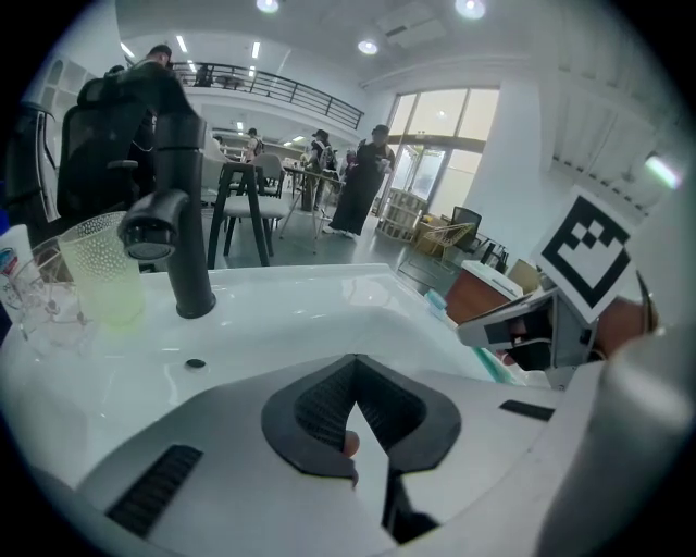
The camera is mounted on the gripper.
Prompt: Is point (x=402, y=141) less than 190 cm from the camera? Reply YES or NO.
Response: NO.

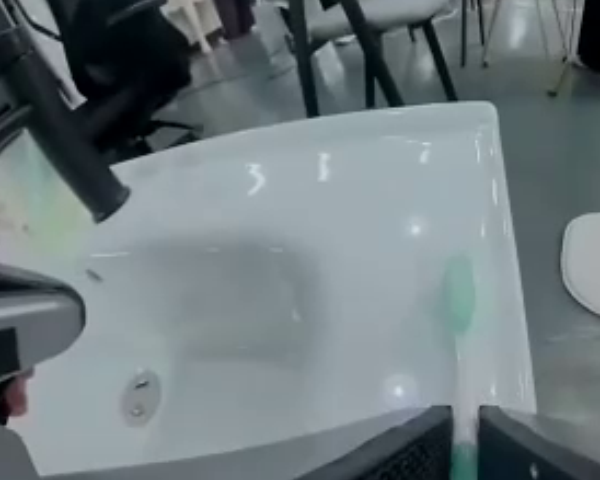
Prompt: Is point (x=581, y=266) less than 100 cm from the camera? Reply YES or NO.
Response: YES.

